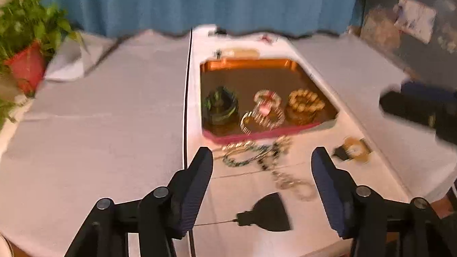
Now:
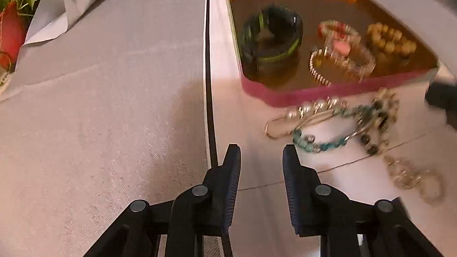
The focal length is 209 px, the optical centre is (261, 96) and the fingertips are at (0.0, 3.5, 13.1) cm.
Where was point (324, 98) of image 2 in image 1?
[242, 140]
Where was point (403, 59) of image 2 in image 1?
[310, 115]
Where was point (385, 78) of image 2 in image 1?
[289, 129]
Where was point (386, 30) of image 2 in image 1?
[305, 94]
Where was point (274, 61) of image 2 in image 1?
[220, 120]
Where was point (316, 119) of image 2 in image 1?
[237, 151]
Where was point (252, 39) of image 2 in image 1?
[211, 106]
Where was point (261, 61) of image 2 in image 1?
[213, 120]
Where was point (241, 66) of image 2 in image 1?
[202, 123]
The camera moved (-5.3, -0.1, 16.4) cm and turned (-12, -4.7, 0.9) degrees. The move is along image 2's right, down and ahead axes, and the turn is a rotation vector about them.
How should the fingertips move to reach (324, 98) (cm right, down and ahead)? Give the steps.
Match in image 1: (242, 140)
Lens distortion: small
Without the rotation = (242, 140) rotated by (12, 4.7, -0.9) degrees = (260, 96)
Shift in x = 260 - 324 = -64 px
Pixels from centre = 260 - 261 = -1 px
Depth = (focal length · move right - pixels from centre · move ahead) / shift = (209 · (-5.3) - (-1) · 16.4) / (-64) = (-1107.7 - (-16.4)) / (-64) = -1091.3 / (-64) = 17.1 cm
Right of the camera = (x - centre x) · depth / focal length = (324 - 261) · 17.1 / 209 = 5.2 cm
Down from the camera = (y - centre y) · depth / focal length = (98 - 96) · 17.1 / 209 = 0.2 cm
From the fingertips = (right, down, depth) - fingertips = (5.2, 0.2, 17.1) - (0.0, 3.5, 13.1) = (5.2, -3.3, 4.0) cm
Between the fingers? no
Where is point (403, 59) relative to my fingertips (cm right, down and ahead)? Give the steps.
Match in image 1: (310, 115)
Lens distortion: too large to triangulate
Depth ≈ 21.2 cm
Right of the camera ≈ 17.6 cm
Down from the camera ≈ -4.5 cm
From the fingertips = (right, down, depth) - fingertips = (17.6, -4.5, 21.2) - (0.0, 3.5, 13.1) = (17.6, -8.0, 8.1) cm
Between the fingers? no
